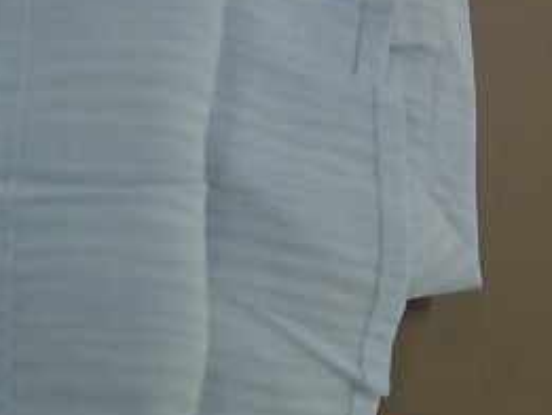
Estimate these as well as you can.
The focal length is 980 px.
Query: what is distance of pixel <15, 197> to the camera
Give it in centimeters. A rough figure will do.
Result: around 20 centimeters
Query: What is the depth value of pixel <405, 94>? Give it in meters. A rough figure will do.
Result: around 0.27 meters
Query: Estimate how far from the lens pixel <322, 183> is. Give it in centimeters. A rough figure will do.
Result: around 24 centimeters
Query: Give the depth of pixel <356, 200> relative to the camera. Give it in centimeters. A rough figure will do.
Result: around 25 centimeters
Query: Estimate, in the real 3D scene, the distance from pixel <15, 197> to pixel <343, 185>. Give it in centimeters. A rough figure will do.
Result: around 9 centimeters
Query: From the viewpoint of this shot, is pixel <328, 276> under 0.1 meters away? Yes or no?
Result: no
